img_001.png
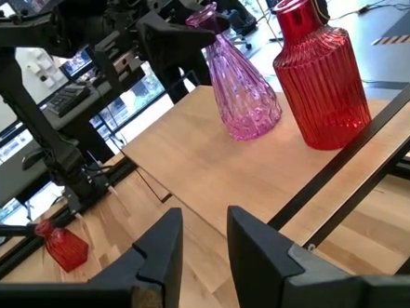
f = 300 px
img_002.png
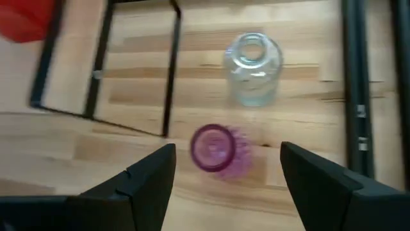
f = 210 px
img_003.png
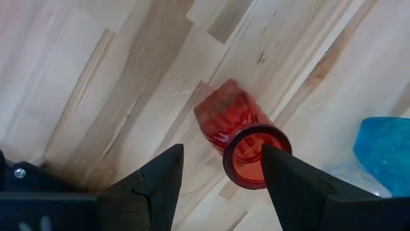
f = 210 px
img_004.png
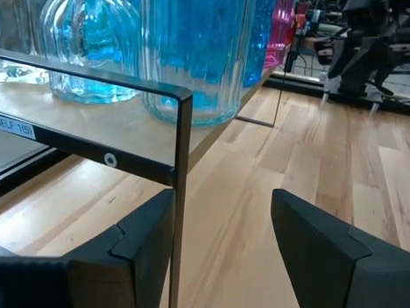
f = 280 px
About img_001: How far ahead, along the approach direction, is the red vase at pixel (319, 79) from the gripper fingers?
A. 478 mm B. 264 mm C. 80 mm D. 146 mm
D
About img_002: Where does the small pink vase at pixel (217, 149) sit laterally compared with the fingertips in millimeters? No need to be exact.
Left: 4 mm
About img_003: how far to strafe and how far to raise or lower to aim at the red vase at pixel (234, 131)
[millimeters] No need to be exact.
Right: 7 mm, up: 4 mm
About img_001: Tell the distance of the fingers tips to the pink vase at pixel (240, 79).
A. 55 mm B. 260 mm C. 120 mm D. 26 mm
B
